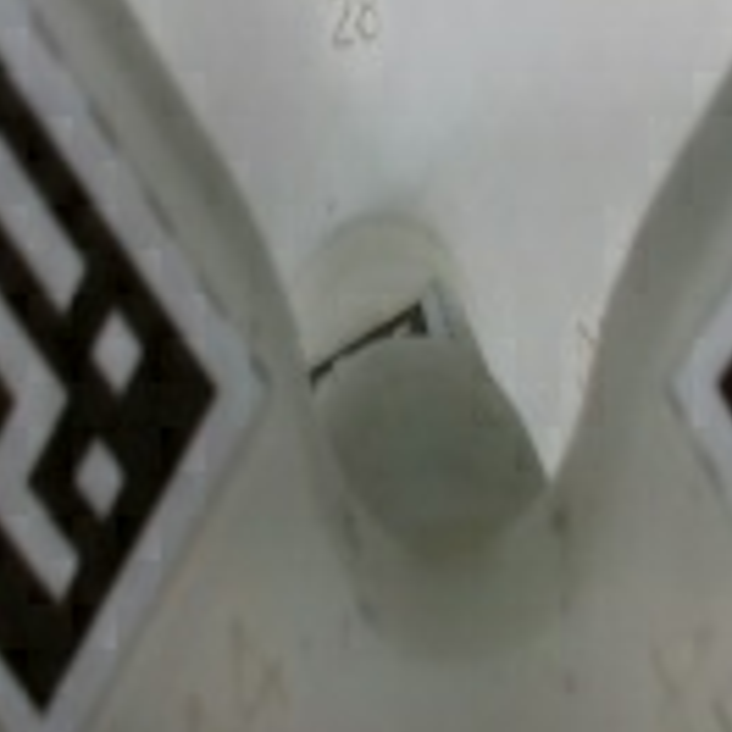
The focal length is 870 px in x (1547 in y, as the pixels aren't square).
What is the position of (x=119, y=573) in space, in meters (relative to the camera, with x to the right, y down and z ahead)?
(-0.018, 0.008, 0.063)

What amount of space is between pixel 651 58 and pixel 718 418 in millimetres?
117

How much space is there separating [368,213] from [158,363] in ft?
0.368

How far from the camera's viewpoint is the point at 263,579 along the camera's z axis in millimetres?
63

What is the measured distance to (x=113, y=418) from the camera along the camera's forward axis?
0.061m

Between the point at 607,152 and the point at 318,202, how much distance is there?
57 millimetres

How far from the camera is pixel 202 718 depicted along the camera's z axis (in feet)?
0.213

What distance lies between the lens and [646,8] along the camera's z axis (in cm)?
16.8

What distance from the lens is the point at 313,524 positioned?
0.206 feet

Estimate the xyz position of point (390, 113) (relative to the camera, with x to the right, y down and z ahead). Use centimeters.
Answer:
(0.5, -2.7, 16.8)

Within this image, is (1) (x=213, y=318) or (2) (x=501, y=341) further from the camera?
(2) (x=501, y=341)

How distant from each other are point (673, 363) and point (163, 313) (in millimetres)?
36

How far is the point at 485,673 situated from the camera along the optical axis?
6.5cm

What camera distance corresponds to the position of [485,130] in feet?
0.556

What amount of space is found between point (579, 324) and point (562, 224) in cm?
1.2

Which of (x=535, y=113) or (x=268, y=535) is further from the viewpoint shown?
(x=535, y=113)

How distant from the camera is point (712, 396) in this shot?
0.062 meters

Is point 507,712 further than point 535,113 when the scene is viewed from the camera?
No

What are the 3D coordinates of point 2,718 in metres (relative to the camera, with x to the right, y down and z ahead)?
(-0.027, 0.014, 0.065)

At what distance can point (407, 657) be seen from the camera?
2.54 inches

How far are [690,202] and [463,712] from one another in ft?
0.090
